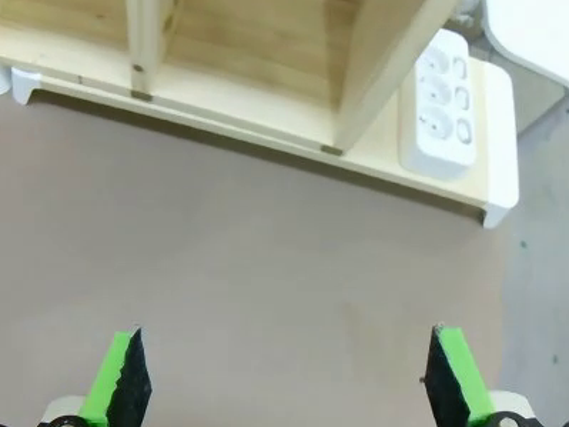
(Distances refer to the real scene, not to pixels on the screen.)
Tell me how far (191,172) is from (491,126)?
343mm

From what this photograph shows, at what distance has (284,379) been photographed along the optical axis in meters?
0.469

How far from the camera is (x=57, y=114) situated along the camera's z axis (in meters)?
0.504

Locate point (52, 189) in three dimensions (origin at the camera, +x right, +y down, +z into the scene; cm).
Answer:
(-23.0, -2.3, 47.7)

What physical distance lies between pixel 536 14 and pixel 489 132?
1.234 feet

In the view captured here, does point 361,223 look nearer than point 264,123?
No

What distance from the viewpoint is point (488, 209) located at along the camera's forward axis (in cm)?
53.8

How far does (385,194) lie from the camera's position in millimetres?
559

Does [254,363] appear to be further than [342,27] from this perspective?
No

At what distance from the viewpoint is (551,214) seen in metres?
1.727

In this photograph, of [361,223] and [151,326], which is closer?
[151,326]

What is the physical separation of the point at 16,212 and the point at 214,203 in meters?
0.200

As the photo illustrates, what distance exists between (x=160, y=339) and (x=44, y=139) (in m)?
0.236

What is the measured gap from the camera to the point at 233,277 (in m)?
0.491

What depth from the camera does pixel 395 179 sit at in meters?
0.519

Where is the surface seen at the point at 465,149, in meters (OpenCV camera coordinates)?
(0.182, -0.064, 0.495)

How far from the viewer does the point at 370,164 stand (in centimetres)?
50.8
